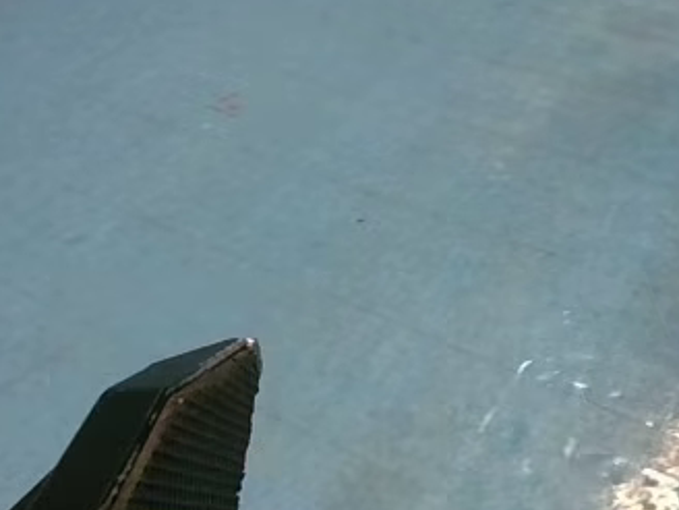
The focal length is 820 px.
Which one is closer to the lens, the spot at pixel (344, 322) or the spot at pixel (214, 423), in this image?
The spot at pixel (214, 423)
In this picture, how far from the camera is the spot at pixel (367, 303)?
About 18.3 cm
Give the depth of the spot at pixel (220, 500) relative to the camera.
About 9.3 cm
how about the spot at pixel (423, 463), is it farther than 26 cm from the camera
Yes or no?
No
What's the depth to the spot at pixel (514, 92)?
About 23.1 cm
